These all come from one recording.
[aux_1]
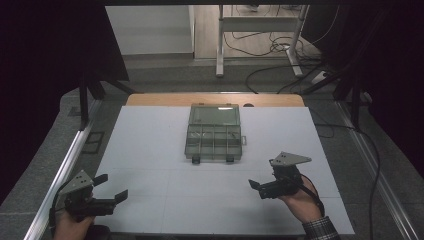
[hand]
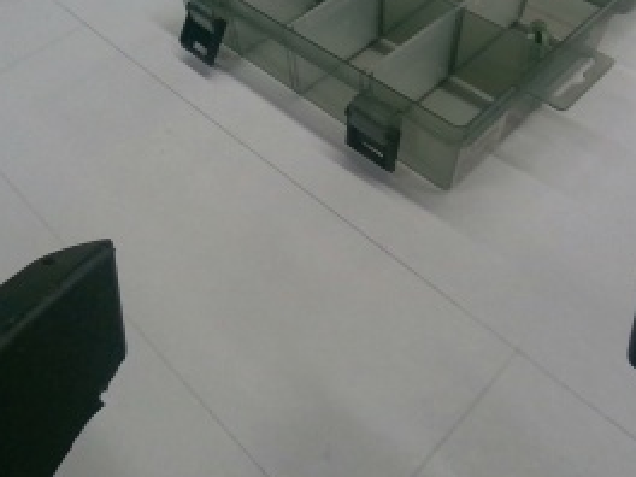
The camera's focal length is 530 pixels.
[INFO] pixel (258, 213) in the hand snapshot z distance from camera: 0.23 m
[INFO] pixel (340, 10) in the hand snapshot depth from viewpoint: 0.25 m
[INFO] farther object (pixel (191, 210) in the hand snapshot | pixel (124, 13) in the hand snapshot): Pixel (124, 13) in the hand snapshot
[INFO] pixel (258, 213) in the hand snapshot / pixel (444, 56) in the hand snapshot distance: 0.12 m
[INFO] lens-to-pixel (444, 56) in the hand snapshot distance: 0.25 m
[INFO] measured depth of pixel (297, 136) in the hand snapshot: 0.26 m
